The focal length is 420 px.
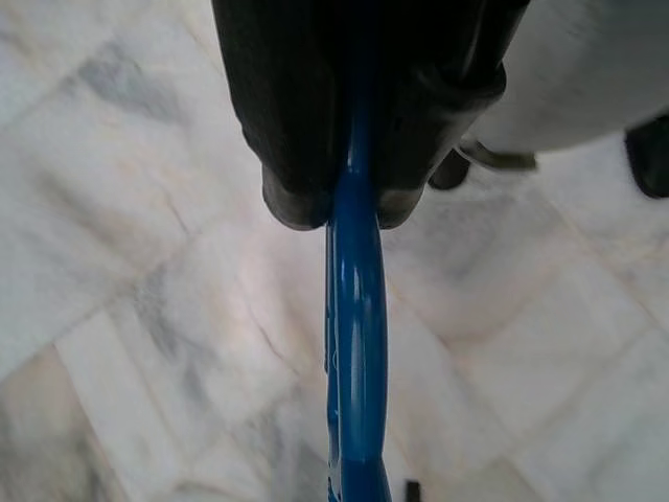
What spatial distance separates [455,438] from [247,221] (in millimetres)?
461

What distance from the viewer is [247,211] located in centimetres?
65.3

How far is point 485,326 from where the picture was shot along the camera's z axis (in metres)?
0.619

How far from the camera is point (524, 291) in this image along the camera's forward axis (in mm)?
612

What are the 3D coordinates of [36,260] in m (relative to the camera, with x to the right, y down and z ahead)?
(-0.497, 0.009, 0.690)

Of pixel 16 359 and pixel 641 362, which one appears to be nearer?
pixel 641 362

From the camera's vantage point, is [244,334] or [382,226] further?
[244,334]

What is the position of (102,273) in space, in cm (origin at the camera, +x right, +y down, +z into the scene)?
(-37.8, 2.9, 67.9)

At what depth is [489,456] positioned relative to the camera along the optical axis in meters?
0.629

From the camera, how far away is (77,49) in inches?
26.54

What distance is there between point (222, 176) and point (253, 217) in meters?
0.081

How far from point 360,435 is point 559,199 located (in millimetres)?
631

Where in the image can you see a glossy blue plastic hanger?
[355,344]

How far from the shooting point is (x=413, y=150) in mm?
67

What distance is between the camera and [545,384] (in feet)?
2.025

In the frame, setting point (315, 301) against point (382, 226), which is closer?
point (382, 226)

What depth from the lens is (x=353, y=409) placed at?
0.243 feet

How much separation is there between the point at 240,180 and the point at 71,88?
1.058ft
